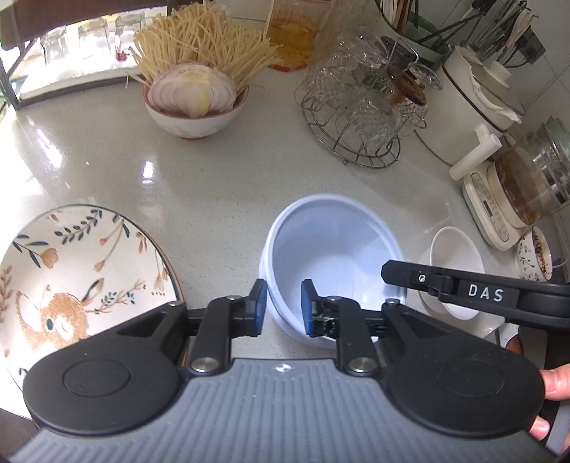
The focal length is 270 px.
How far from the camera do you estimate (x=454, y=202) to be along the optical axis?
15.87 inches

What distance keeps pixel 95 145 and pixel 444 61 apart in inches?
22.67

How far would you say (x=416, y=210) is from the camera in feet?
1.19

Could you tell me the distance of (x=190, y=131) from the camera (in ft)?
0.83

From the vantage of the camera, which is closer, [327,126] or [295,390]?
[295,390]

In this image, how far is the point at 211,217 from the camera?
270 mm

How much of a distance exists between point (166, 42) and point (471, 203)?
0.51 metres

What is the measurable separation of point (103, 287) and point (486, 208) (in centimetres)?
55.1

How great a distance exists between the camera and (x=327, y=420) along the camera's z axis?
0.04 meters

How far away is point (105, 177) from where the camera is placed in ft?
0.82

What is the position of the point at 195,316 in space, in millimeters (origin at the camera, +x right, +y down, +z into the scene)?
(-34, 35, 93)

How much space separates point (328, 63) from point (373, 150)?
0.15 meters

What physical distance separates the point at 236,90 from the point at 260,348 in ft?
0.86

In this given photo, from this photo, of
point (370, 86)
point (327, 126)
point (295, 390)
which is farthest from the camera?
point (327, 126)

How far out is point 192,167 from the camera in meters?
0.29

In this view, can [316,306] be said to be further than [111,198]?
No

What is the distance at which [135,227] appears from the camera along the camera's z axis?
0.633 feet

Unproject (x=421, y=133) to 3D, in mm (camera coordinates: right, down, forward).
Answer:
(257, -170, 436)

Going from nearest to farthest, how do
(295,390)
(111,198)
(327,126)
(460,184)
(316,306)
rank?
(295,390), (316,306), (111,198), (327,126), (460,184)

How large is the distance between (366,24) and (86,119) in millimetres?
473

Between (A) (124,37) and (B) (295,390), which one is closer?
(B) (295,390)

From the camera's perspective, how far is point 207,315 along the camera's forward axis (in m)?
0.09

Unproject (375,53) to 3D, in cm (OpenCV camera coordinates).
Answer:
(11.1, -20.9, 26.5)
